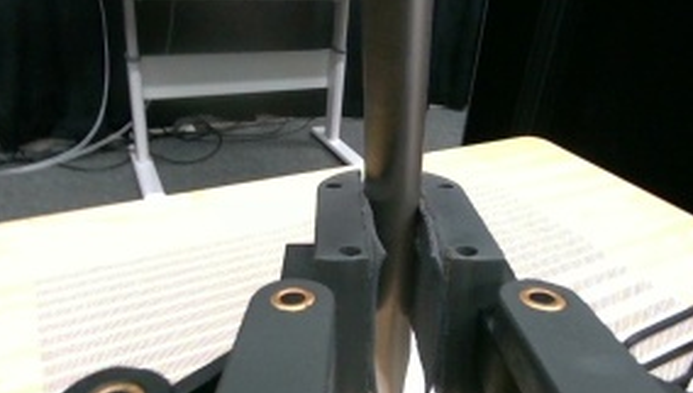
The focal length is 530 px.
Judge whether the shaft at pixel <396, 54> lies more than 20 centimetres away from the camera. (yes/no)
No
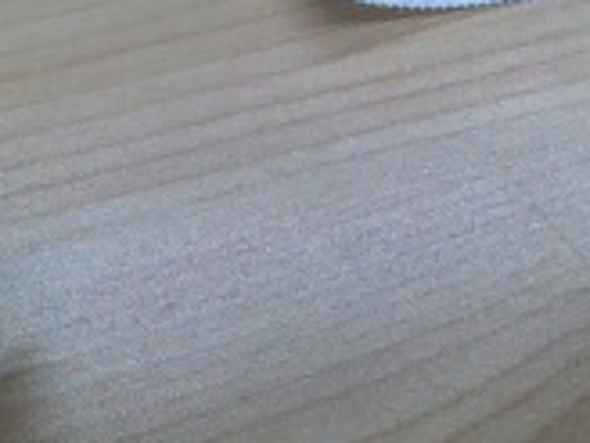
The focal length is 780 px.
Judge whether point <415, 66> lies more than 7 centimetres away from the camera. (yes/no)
Yes
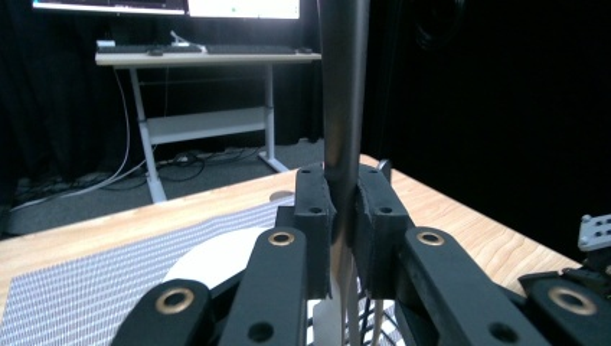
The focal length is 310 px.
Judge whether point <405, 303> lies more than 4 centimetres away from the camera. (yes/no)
Yes
